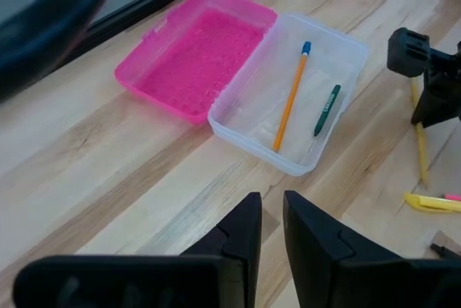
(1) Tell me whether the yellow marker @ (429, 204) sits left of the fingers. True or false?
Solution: False.
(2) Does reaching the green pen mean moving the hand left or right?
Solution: Right.
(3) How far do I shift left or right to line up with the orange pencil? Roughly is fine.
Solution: Right by 72 millimetres.
